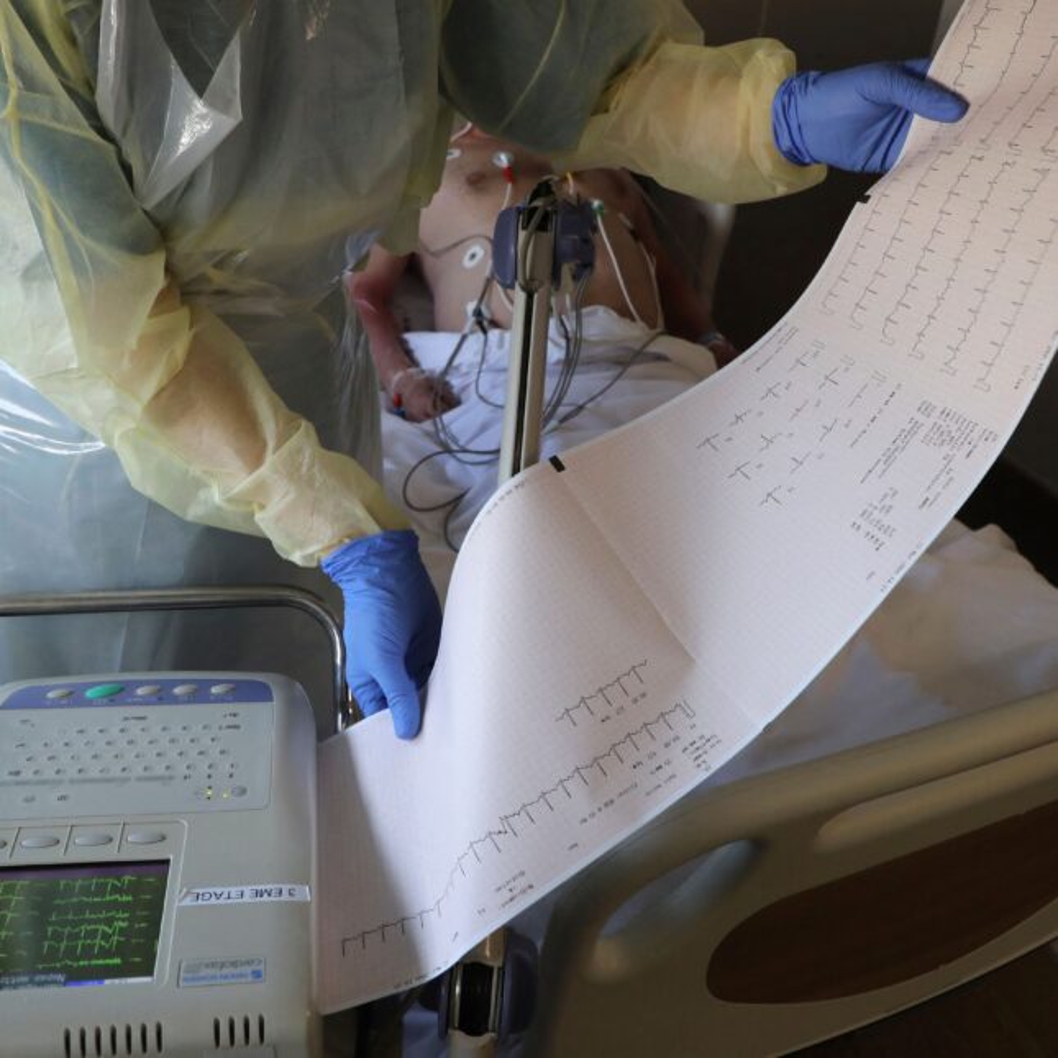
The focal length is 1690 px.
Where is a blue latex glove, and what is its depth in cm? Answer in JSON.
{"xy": [387, 624], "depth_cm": 131.3}
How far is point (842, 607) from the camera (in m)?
1.15
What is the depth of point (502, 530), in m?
1.24
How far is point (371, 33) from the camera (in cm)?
126.8
